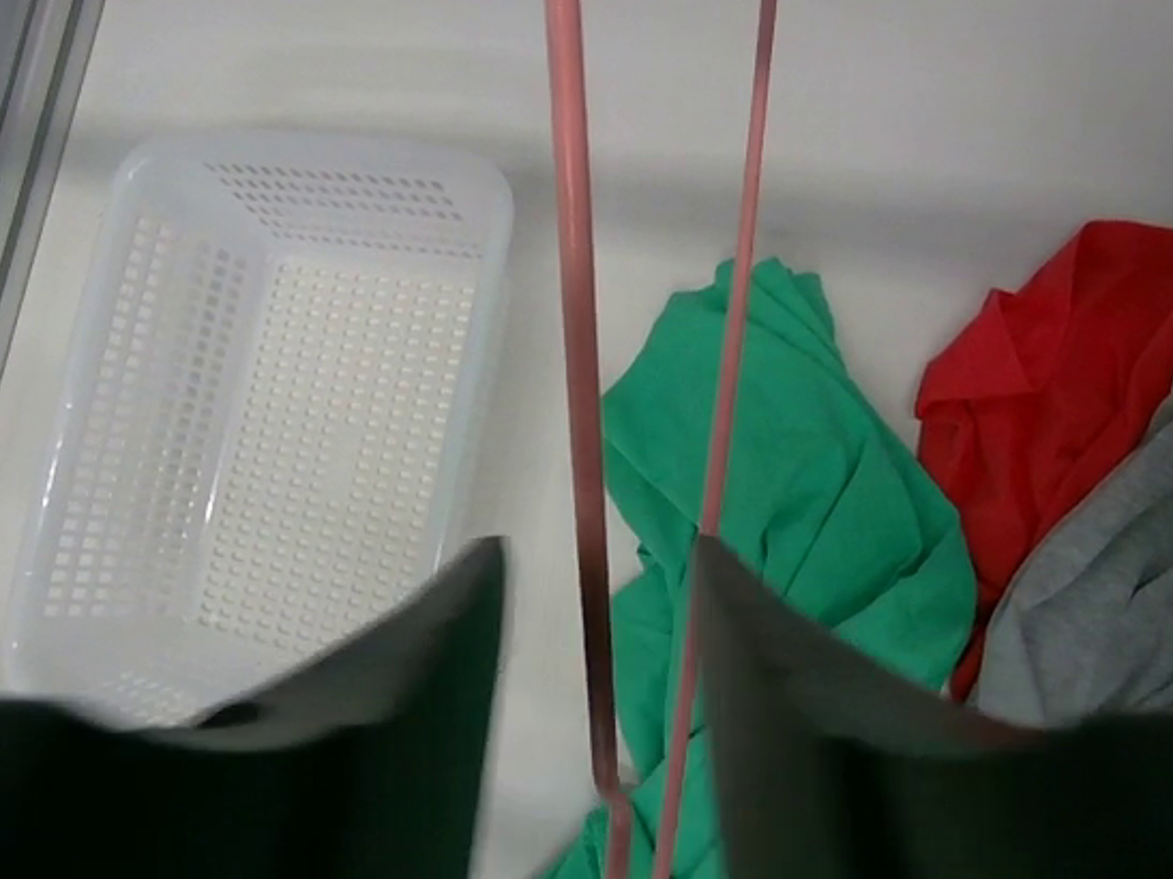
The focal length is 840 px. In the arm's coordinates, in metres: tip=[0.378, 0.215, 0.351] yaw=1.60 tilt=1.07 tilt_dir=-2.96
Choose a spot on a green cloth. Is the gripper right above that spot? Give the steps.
Green cloth: at (837, 515)
Going straight down, the gripper lands at: (763, 588)
Gap right in the picture ≈ 0.041 m
Gap up in the picture ≈ 0.036 m
Picture right, in the arm's axes = (cos(yaw), sin(yaw)) = (cos(1.60), sin(1.60)) = (-0.029, 1.000)
Picture up, in the arm's axes = (-sin(yaw), cos(yaw)) = (-1.000, -0.029)
Move = gap right × picture right + gap up × picture up = 0.041 × (-0.029, 1.000) + 0.036 × (-1.000, -0.029) = (-0.037, 0.040) m
New position = tip + move = (0.378, 0.215) + (-0.037, 0.040) = (0.341, 0.255) m
Distance to move = √((-0.037)² + 0.040²) = 0.054 m
Lined up (within 0.02 m)? 0.054 ≥ 0.02, so no
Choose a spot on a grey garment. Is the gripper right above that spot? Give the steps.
Grey garment: at (1146, 605)
Going straight down, the gripper lands at: (763, 588)
Gap right in the picture ≈ 0.171 m
Gap up in the picture ≈ -0.009 m
Picture right, in the arm's axes = (cos(yaw), sin(yaw)) = (cos(1.60), sin(1.60)) = (-0.029, 1.000)
Picture up, in the arm's axes = (-sin(yaw), cos(yaw)) = (-1.000, -0.029)
Move = gap right × picture right + gap up × picture up = 0.171 × (-0.029, 1.000) + (-0.009) × (-1.000, -0.029) = (0.004, 0.171) m
New position = tip + move = (0.378, 0.215) + (0.004, 0.171) = (0.382, 0.386) m
Distance to move = √(0.004² + 0.171²) = 0.171 m
Lined up (within 0.02 m)? 0.171 ≥ 0.02, so no
